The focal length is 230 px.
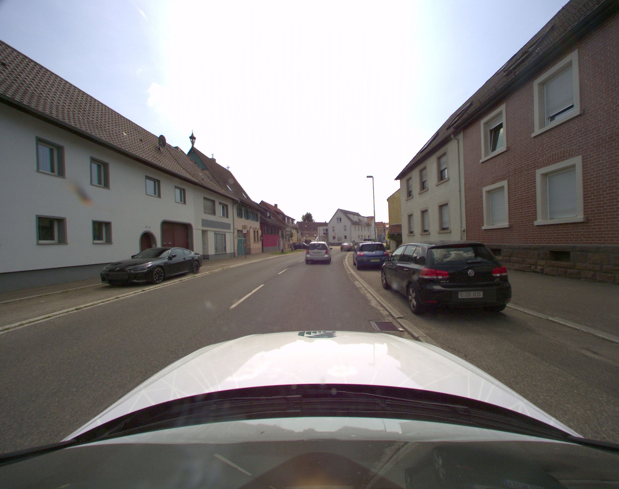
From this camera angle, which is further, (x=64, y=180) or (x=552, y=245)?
(x=64, y=180)

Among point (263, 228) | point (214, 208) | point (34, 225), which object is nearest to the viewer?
point (34, 225)

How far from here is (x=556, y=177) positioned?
7399 millimetres

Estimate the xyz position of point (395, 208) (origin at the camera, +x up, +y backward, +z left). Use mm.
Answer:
(4447, -30374, -10729)

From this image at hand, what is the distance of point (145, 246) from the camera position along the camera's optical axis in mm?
13452

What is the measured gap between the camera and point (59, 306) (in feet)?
19.3

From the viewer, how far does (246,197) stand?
32.1 meters

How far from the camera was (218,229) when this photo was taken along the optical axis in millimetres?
21258

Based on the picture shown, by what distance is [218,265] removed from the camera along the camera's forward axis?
16043mm

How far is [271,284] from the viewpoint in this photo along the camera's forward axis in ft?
28.2

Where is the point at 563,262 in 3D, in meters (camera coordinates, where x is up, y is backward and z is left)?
(-0.58, -7.07, -7.62)

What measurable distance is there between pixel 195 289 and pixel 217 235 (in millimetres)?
14274

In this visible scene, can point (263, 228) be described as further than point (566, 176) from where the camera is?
Yes

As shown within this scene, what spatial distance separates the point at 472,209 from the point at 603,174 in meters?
5.22

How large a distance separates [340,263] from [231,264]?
25.3ft

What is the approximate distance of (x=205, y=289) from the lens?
7899 millimetres

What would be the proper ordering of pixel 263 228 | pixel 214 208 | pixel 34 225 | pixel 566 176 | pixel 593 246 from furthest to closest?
pixel 263 228 → pixel 214 208 → pixel 34 225 → pixel 566 176 → pixel 593 246

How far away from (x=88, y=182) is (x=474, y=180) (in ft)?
57.1

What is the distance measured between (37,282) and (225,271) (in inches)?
265

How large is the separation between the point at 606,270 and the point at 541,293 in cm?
240

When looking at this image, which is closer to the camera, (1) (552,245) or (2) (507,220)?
(1) (552,245)

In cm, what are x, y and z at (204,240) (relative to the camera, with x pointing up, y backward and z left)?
(25, -1965, 928)

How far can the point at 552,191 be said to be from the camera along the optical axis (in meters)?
7.52
